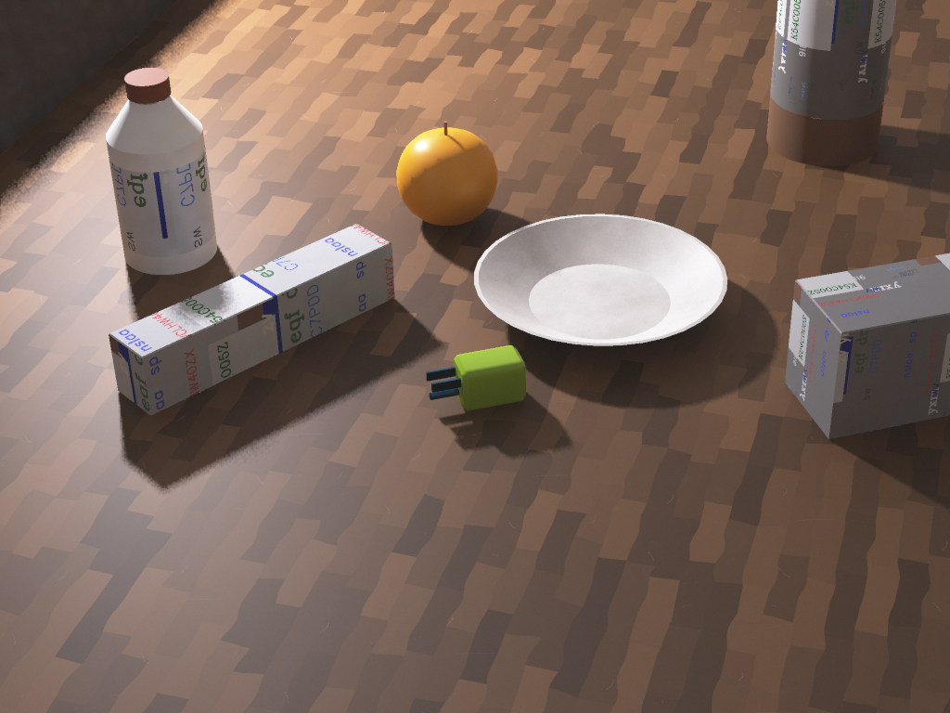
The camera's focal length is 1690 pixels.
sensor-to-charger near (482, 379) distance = 41.0 inches
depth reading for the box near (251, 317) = 42.6 inches
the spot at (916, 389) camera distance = 40.2 inches
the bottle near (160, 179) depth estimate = 45.6 inches
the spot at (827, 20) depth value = 49.3 inches
